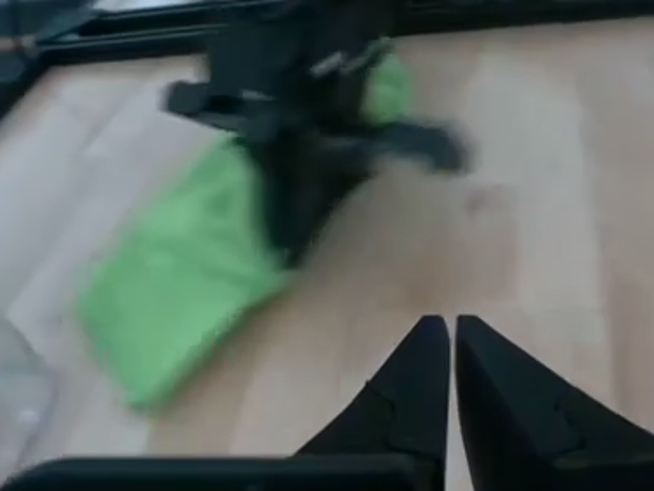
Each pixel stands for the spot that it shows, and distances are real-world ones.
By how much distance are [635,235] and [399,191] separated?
6.01 inches

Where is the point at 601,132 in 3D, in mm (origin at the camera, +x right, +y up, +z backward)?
(191, 79, -371)

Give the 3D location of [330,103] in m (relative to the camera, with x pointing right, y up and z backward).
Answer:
(0.003, 0.076, -0.301)

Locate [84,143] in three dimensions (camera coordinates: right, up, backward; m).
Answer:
(-0.211, 0.090, -0.524)

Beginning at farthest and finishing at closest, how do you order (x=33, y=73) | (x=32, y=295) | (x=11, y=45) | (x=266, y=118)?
(x=11, y=45)
(x=33, y=73)
(x=32, y=295)
(x=266, y=118)

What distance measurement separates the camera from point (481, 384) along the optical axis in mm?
80

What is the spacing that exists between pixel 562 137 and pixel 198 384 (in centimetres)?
28.6

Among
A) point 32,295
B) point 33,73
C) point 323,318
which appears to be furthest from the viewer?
point 33,73

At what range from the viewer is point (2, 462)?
1.058 feet

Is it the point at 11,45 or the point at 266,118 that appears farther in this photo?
the point at 11,45

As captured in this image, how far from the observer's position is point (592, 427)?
0.060 m

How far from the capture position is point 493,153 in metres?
0.384

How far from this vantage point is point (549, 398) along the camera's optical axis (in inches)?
2.68

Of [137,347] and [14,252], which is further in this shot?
[14,252]

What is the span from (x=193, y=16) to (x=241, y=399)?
1.504 feet

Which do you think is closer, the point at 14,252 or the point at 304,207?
the point at 304,207

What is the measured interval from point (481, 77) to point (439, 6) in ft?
0.325

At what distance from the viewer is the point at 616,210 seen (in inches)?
12.74

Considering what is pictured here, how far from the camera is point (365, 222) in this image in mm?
371

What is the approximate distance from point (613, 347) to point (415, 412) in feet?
0.804

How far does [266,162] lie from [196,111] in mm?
56

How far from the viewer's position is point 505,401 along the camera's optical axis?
0.226 feet

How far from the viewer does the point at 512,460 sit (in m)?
0.067
